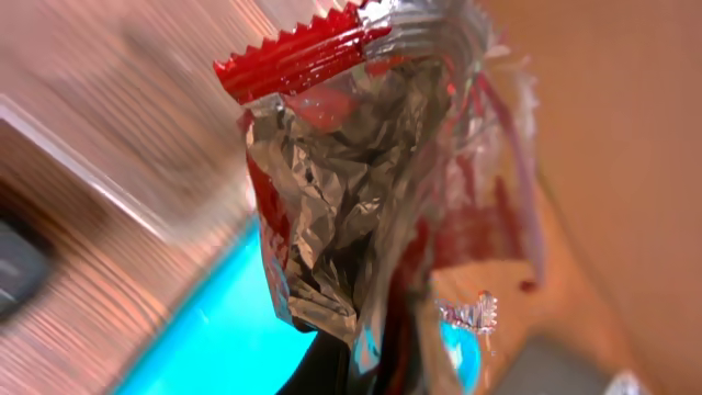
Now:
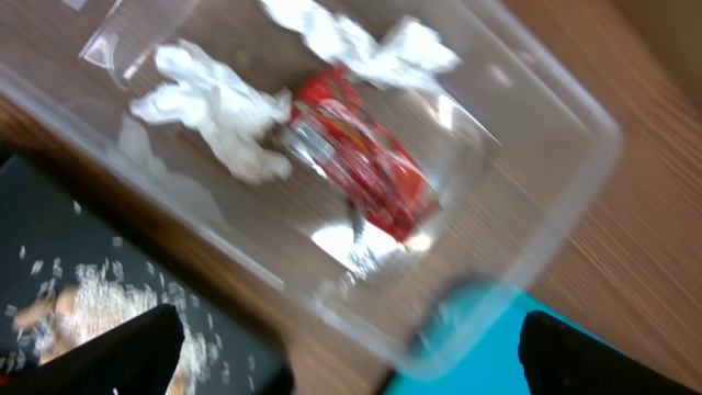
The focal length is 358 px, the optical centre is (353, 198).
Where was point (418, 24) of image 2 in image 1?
out of view
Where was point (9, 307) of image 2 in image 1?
out of view
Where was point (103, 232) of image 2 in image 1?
out of view
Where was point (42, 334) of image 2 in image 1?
out of view
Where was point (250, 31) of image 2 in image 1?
out of view
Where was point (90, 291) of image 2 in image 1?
out of view
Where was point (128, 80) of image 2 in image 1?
out of view
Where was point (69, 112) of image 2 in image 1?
out of view
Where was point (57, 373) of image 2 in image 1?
on the gripper
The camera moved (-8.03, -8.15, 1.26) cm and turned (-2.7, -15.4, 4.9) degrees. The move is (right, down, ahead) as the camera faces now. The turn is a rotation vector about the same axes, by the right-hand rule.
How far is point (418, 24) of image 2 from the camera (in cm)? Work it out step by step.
In image 1: out of view, so can't triangulate
Estimated depth: about 22.2 cm
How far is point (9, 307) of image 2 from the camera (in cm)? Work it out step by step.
In image 1: out of view, so can't triangulate
Estimated depth: about 25.4 cm
